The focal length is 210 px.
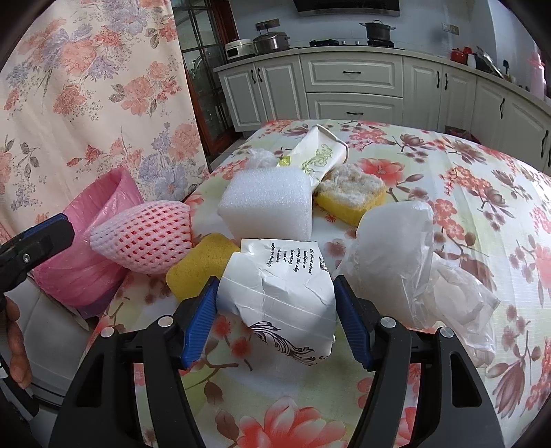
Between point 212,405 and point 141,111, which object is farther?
point 141,111

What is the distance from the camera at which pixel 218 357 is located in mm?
139

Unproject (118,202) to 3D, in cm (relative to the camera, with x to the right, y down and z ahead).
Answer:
(-19.9, -3.2, 21.2)

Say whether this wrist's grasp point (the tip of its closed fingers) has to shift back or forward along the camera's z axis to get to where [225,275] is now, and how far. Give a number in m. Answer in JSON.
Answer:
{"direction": "back", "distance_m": 0.027}

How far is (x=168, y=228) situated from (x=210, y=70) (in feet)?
7.200

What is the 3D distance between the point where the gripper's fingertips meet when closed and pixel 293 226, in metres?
0.051

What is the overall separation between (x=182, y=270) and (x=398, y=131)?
0.410m

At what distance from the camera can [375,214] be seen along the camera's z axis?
0.424 feet

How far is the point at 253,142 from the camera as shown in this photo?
0.381 meters

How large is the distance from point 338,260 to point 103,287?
27.6 cm

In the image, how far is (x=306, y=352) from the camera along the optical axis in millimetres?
99

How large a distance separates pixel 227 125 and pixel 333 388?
2.351 metres

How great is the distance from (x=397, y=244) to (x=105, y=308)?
31.1 centimetres

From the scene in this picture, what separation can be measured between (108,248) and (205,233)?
0.114 m

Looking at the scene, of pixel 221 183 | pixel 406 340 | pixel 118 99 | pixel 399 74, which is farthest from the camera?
pixel 399 74

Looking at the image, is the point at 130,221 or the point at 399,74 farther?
the point at 399,74

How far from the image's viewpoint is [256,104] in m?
1.613

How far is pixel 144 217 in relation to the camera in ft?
0.592

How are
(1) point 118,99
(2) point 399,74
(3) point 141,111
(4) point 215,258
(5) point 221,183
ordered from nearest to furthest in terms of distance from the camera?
1. (4) point 215,258
2. (5) point 221,183
3. (1) point 118,99
4. (3) point 141,111
5. (2) point 399,74

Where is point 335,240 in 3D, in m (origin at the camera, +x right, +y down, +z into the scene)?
(0.055, 0.012, 0.191)

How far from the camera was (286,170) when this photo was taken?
0.176 metres

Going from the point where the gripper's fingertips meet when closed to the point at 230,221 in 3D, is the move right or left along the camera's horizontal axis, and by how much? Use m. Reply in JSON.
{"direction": "left", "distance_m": 0.039}

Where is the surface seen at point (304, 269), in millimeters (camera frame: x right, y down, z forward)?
(15, 23, 113)

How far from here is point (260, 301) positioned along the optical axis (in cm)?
9.9

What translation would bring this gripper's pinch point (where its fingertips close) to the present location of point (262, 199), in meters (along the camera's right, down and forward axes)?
(-0.011, -0.057, 0.027)

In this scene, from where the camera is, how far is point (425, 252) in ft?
0.318

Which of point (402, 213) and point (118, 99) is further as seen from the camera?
point (118, 99)
